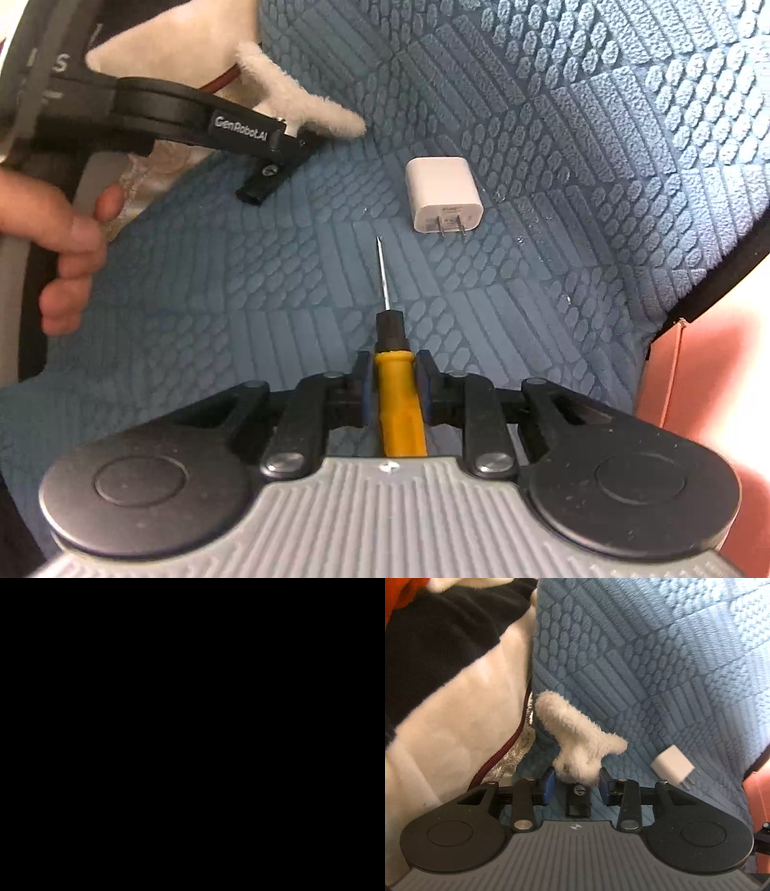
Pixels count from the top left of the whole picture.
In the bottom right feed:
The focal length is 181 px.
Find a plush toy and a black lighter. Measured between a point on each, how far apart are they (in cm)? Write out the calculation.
Plush toy: at (457, 723), depth ~ 8.0 cm
Black lighter: at (579, 801), depth ~ 16.9 cm
Gap in the image plane ~ 9.9 cm
Depth gap = 16.9 - 8.0 = 8.9 cm
Distance = sqrt(gap in the image plane**2 + depth gap**2) = sqrt(9.9**2 + 8.9**2) = 13.3 cm
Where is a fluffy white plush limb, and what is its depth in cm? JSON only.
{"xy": [577, 744], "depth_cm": 14.5}
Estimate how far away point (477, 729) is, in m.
0.098
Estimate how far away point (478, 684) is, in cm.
9.2
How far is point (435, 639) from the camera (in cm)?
6.5
